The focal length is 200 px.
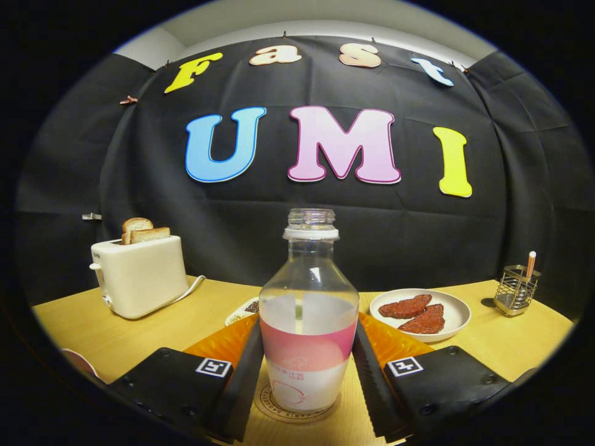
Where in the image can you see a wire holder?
(515,290)

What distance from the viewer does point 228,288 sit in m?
0.43

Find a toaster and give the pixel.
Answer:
[139, 279]

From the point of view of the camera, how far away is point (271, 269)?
58.5 centimetres

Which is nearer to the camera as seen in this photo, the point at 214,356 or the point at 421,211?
the point at 214,356

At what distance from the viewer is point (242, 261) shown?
59.7 cm

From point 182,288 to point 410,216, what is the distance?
0.64 m

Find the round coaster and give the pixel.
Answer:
(279, 413)

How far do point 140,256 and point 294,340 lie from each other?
34.5 centimetres

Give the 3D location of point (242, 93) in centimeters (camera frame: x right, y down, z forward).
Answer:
(-21.4, -54.8, 58.3)

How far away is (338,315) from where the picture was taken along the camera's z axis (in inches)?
3.78

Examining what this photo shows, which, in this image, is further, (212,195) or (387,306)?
(212,195)

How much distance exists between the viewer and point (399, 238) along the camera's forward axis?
0.53m

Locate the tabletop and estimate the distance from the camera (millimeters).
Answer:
[157,334], 223 millimeters

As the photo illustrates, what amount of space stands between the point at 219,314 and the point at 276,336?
270mm

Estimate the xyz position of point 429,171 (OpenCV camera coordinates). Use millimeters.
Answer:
(400, -187, 512)

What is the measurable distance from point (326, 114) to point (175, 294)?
2.271 feet

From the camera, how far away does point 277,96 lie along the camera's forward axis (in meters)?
0.56

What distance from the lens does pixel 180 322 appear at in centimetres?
27.4

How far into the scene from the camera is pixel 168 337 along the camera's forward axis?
0.731ft

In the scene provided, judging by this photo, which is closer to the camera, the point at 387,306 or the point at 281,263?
the point at 387,306
